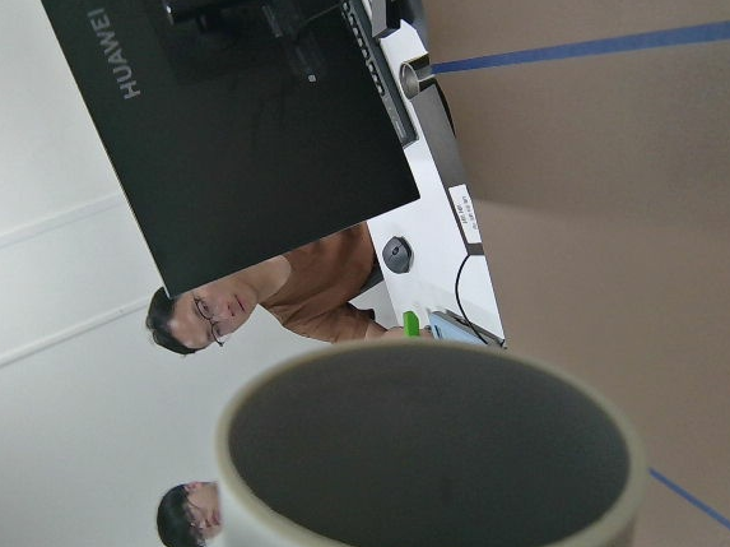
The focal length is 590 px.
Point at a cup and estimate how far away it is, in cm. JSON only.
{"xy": [424, 457], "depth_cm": 15.7}
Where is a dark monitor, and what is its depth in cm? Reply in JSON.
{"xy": [247, 109], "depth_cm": 66.0}
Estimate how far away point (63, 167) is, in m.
2.206
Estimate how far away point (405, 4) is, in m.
0.746
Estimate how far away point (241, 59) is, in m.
0.666
